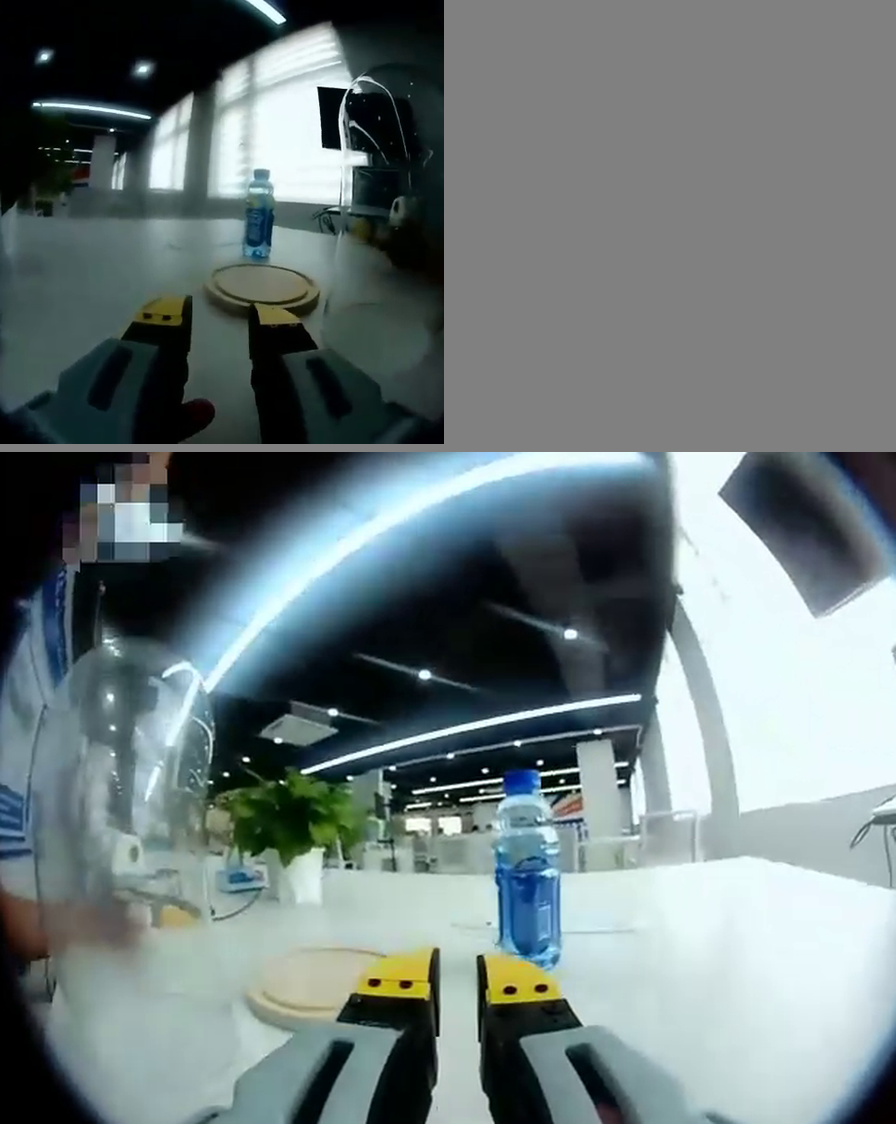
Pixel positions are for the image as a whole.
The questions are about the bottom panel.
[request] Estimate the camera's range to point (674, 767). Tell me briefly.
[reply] Roughly 2.92 m.
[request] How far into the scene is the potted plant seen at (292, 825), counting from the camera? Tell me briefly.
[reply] 0.60 m.
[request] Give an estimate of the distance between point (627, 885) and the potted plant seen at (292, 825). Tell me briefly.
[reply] Roughly 0.79 m in a straight line.
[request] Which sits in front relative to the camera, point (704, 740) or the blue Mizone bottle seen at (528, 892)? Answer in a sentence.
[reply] Pretty sure it's the blue Mizone bottle seen at (528, 892).
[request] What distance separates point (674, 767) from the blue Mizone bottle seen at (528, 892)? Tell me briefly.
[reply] Estimated: 3.73 m.
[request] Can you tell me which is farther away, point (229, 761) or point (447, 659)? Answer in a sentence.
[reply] Point (229, 761) is the more distant one.
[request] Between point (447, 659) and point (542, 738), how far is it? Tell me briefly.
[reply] 2.40 m
